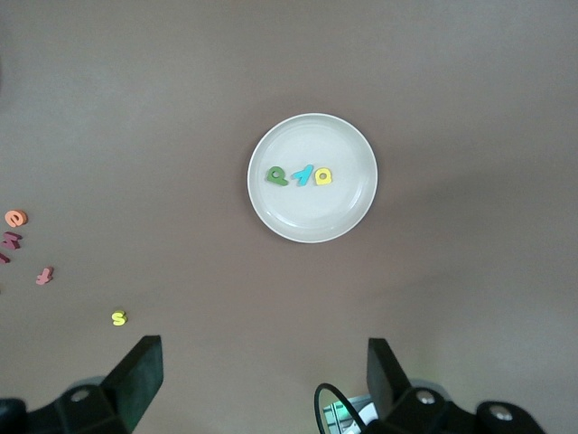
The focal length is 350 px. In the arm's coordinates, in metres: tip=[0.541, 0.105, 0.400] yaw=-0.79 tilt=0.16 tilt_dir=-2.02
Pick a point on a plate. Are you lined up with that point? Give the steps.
Plate: at (312, 176)
Spot straight below the gripper: (268, 191)
Gap right in the image ≈ 0.069 m
Gap up in the image ≈ 0.020 m
Image right, in the arm's axes = (cos(yaw), sin(yaw)) = (cos(-0.79), sin(-0.79)) = (0.704, -0.710)
Image up, in the arm's axes = (-sin(yaw), cos(yaw)) = (0.710, 0.704)
Move = gap right × image right + gap up × image up = 0.069 × (0.704, -0.710) + 0.020 × (0.710, 0.704) = (0.063, -0.035) m
Goal = tip + move = (0.541, 0.105) + (0.063, -0.035) = (0.604, 0.070) m
Distance to move = √(0.063² + (-0.035)²) = 0.072 m
Lined up (within 0.02 m)? 0.072 ≥ 0.02, so no
